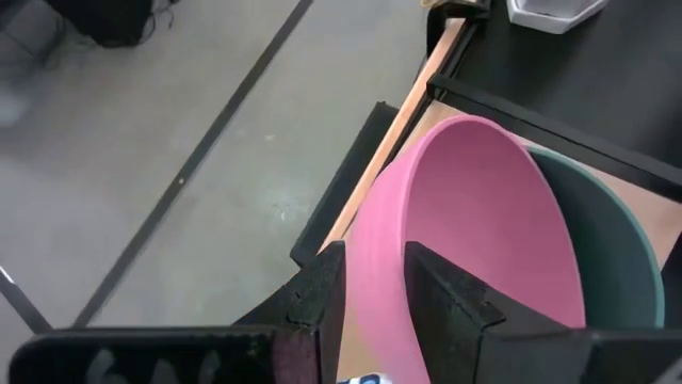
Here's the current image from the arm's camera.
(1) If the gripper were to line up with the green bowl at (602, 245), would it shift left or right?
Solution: Right
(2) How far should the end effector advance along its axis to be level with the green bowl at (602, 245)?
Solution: 8 cm
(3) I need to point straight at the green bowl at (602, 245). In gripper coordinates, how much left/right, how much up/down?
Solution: 14 cm to the right, then 4 cm down
